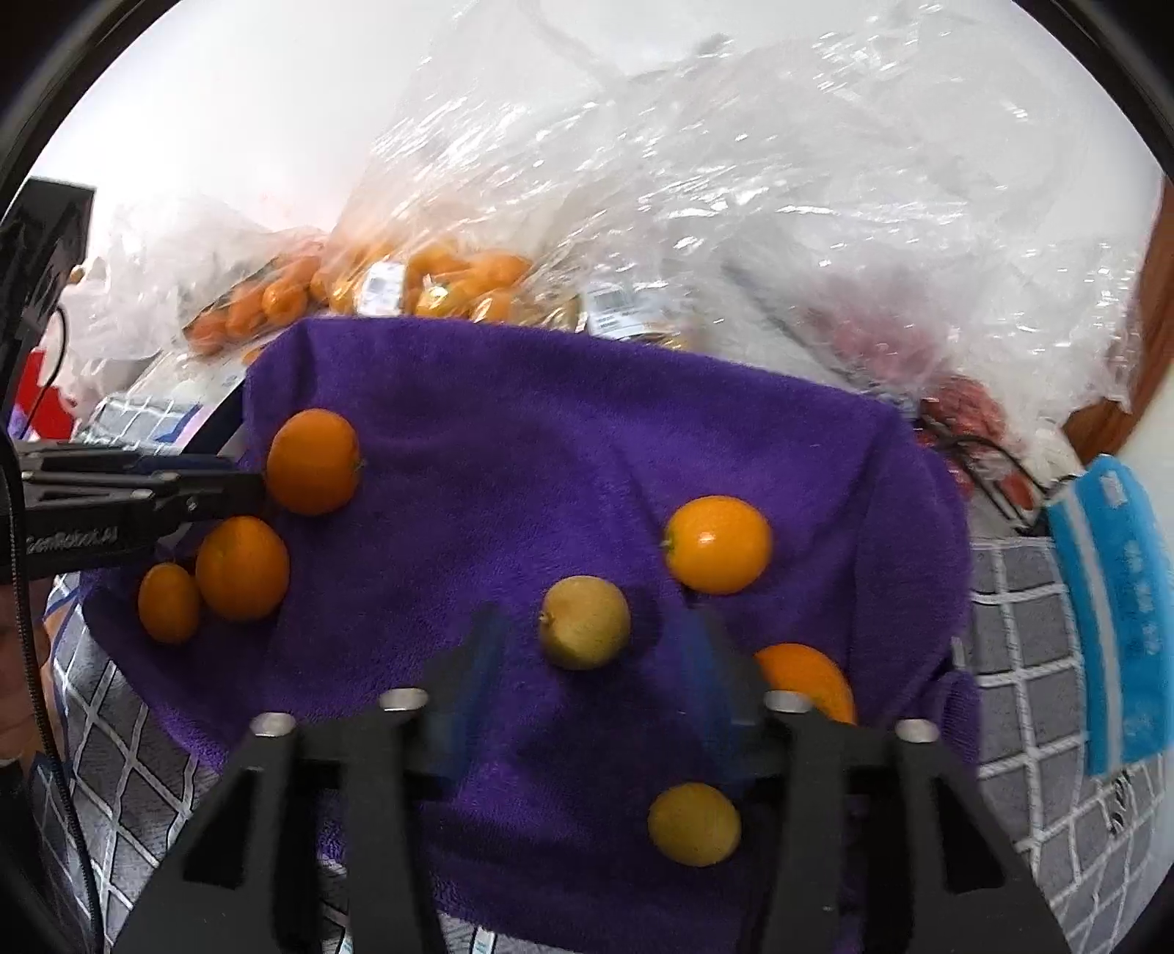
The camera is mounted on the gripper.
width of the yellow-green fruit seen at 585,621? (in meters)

0.026m

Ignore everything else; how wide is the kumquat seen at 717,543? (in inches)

1.4in

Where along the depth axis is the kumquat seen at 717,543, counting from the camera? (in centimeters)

13.4cm

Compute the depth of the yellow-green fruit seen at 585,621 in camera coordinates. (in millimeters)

122mm

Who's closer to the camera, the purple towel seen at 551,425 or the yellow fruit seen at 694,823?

The yellow fruit

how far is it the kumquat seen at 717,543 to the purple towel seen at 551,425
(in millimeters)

95mm

